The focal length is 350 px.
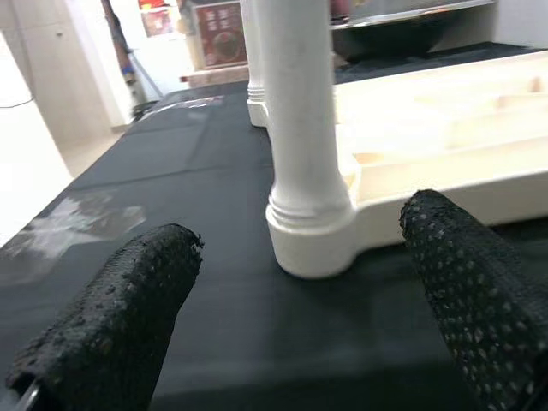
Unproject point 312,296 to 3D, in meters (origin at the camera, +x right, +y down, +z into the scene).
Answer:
(0.020, 0.052, 0.193)

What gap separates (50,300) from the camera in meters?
0.226

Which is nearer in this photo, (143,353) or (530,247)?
(143,353)

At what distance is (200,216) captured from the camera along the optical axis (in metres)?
0.298

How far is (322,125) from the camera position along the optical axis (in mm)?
167

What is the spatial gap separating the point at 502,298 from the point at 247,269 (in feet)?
0.575

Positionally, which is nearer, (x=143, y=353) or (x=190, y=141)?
(x=143, y=353)

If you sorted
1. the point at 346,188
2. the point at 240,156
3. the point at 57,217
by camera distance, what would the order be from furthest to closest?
1. the point at 240,156
2. the point at 57,217
3. the point at 346,188

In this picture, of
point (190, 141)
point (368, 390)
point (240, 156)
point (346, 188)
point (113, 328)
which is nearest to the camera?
point (113, 328)

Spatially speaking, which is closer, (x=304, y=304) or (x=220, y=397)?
(x=220, y=397)

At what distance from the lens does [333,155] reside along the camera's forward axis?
0.582 ft

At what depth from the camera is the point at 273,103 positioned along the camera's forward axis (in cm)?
16.7

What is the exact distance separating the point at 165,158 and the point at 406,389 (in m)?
0.389

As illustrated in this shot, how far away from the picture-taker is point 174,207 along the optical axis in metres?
0.320

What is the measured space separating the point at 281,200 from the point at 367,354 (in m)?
0.086

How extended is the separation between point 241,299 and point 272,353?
0.043 metres

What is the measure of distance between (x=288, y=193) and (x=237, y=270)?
0.228ft

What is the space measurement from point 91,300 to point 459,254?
0.235ft

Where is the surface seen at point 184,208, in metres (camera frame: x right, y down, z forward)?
(-0.083, 0.005, 0.315)

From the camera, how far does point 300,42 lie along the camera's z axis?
0.485ft

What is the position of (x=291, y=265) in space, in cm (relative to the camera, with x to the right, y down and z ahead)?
(0.9, 3.7, 20.4)

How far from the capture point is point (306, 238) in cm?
18.9

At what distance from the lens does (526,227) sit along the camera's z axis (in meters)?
0.206
